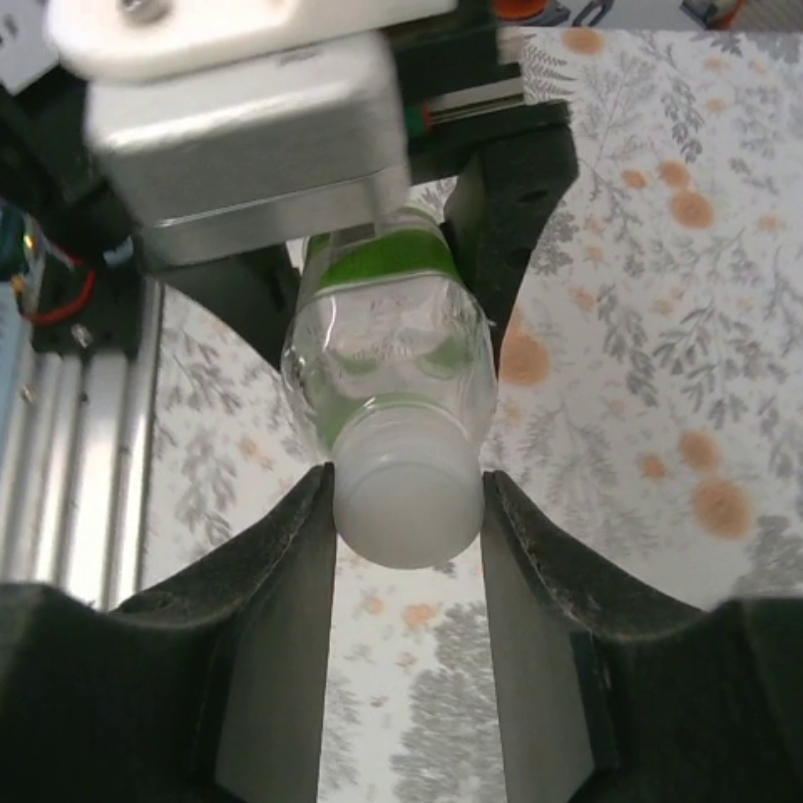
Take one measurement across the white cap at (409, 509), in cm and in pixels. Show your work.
Real span ≈ 3.5 cm
Endpoints: (404, 407), (412, 567)
Span in the image = √((412 - 404)² + (567 - 407)²) = 160 px
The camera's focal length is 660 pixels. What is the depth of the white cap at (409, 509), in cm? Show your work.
Distance from the camera = focal length · real span / span in the image = 660 · 3.5 / 160 = 14.4 cm
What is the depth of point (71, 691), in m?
0.040
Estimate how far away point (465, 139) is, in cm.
14.4
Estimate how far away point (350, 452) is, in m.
0.143
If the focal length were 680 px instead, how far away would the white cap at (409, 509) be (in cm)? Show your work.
Distance from the camera = focal length · real span / span in the image = 680 · 3.5 / 160 = 14.9 cm
